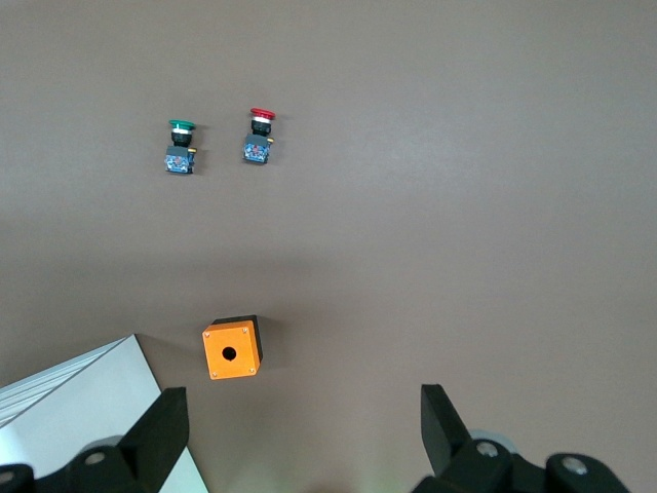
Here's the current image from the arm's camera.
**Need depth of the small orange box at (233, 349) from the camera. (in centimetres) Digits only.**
61.6

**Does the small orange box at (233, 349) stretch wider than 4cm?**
yep

